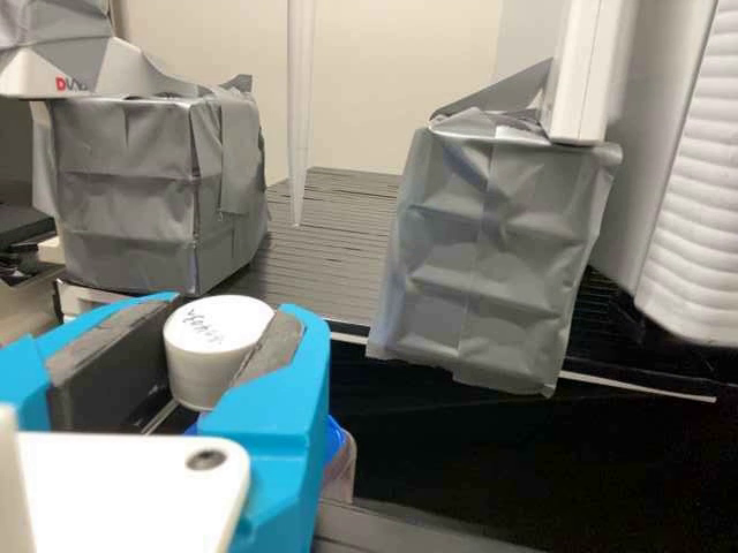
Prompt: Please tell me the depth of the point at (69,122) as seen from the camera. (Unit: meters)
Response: The depth is 0.285 m.

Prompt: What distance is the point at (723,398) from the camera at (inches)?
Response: Approximately 10.4 in.

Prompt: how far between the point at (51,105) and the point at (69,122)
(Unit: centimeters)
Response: Estimated: 1.4 cm.

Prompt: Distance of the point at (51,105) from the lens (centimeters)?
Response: 28.4 cm.

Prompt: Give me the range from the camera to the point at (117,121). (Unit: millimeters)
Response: It's 278 mm away.

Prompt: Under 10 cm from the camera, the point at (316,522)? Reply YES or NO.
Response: NO

